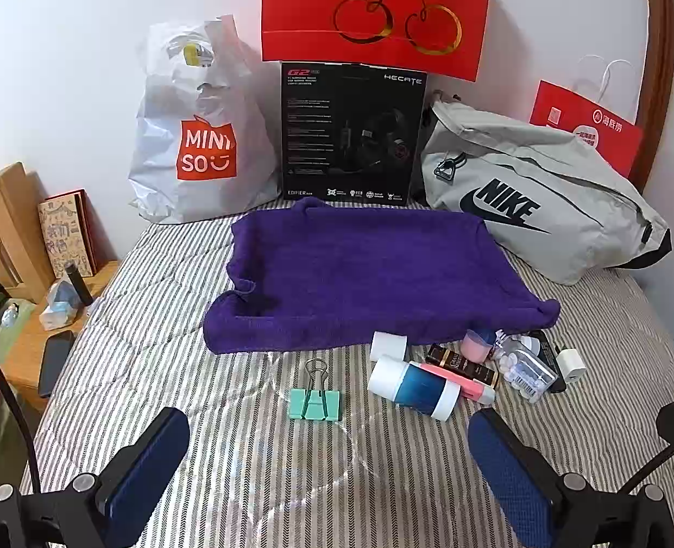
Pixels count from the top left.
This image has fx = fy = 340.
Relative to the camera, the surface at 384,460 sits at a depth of 9in.
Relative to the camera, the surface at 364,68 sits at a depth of 16in.
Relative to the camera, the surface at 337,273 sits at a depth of 16in.
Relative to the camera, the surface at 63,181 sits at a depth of 22in.
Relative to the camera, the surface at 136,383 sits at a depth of 11in.
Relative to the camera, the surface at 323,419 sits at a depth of 10in.
